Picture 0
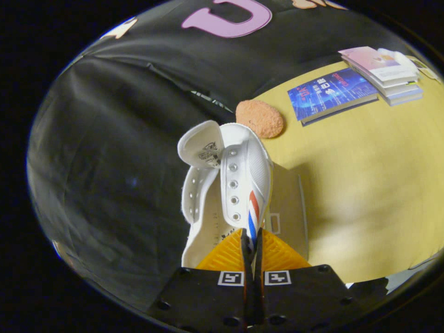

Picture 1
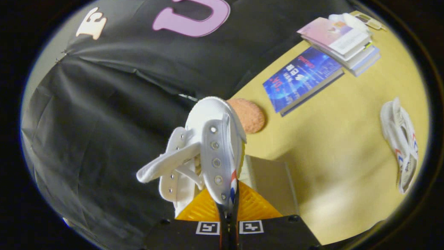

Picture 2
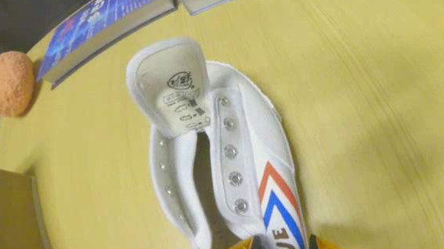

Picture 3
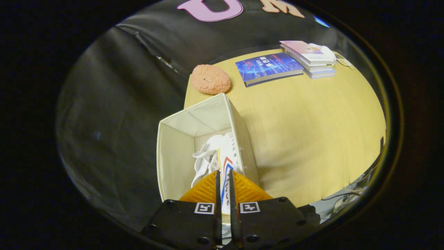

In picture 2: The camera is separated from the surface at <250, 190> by 0.145 m.
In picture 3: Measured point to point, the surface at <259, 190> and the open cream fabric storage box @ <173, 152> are 0.253 m apart.
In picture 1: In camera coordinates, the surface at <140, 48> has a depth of 0.519 m.
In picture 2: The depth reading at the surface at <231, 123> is 0.164 m.
